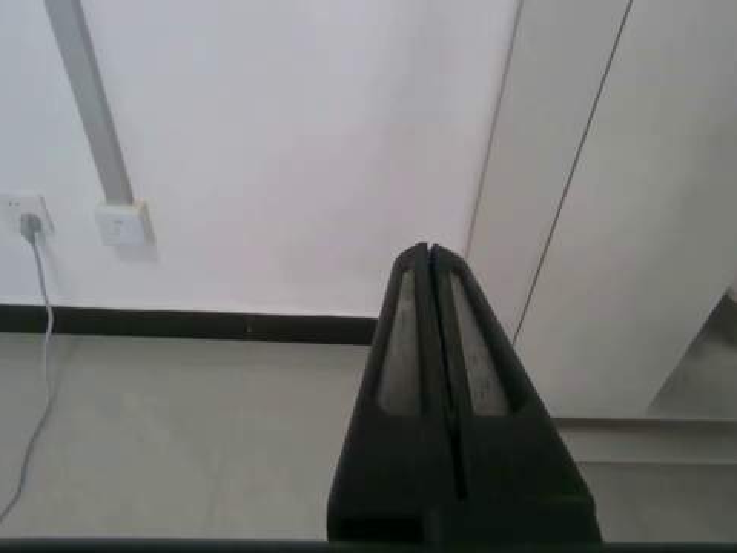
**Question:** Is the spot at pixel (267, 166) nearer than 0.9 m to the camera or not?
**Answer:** yes

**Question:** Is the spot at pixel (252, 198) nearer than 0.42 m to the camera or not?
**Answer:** no

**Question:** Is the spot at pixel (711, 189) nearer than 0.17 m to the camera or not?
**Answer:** no

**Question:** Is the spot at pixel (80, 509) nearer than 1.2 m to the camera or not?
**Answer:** yes

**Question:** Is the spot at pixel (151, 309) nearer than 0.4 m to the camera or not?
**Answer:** no

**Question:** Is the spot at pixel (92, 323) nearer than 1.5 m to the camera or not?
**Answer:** yes

